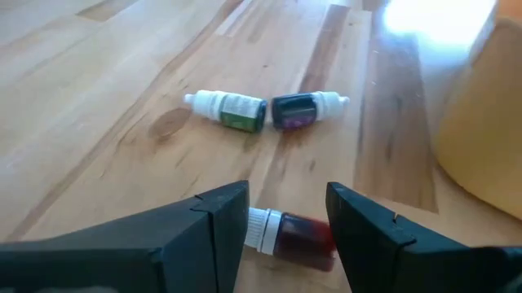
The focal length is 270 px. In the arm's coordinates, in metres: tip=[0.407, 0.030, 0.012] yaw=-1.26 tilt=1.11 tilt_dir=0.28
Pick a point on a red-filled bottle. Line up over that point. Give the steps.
Red-filled bottle: at (295, 232)
Where the gripper would land: (288, 206)
Offset right in the image ≈ 0.001 m
Offset up in the image ≈ -0.013 m
Image right, in the arm's axes = (cos(yaw), sin(yaw)) = (cos(-1.26), sin(-1.26)) = (0.306, -0.952)
Image up, in the arm's axes = (-sin(yaw), cos(yaw)) = (0.952, 0.306)
Move = offset right × image right + offset up × image up = 0.001 × (0.306, -0.952) + (-0.013) × (0.952, 0.306) = (-0.012, -0.005) m
New position = tip + move = (0.407, 0.030) + (-0.012, -0.005) = (0.395, 0.025) m
Length of the move = √((-0.012)² + (-0.005)²) = 0.013 m
Lined up already (within 0.02 m)? 0.013 < 0.02, so yes
